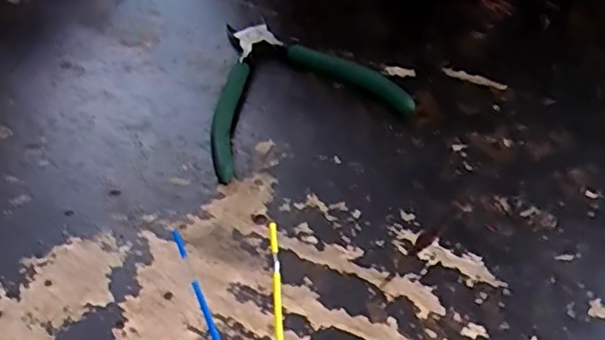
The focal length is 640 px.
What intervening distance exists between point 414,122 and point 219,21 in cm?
17.4

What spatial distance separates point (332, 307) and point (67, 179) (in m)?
0.19

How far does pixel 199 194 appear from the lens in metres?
0.38

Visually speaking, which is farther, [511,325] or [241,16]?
[241,16]

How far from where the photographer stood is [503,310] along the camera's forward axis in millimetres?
320

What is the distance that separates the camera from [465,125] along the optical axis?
402 millimetres

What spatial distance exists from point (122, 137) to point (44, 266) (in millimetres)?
100

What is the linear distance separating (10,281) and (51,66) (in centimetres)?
17.3

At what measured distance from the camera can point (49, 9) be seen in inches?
19.91

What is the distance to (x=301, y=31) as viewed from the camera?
1.547 feet

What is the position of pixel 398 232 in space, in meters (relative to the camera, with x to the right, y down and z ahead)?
(0.054, 0.035, 0.354)

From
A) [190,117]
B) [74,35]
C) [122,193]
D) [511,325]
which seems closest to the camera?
[511,325]

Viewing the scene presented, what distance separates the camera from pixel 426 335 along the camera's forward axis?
31.4 centimetres

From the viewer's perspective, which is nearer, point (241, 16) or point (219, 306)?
point (219, 306)

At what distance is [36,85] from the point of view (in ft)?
1.47

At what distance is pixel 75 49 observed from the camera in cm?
46.4

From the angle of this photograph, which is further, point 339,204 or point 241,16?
point 241,16

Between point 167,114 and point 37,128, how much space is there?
0.09 metres

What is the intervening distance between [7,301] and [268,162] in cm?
16.4

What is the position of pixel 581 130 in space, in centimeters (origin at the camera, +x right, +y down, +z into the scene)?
(17.2, -2.4, 39.4)

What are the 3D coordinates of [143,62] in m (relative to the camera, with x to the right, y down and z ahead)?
(-0.114, -0.077, 0.455)

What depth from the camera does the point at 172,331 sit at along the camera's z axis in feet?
1.06

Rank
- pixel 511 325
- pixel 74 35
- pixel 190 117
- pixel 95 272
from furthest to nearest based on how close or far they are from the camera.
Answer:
pixel 74 35 → pixel 190 117 → pixel 95 272 → pixel 511 325
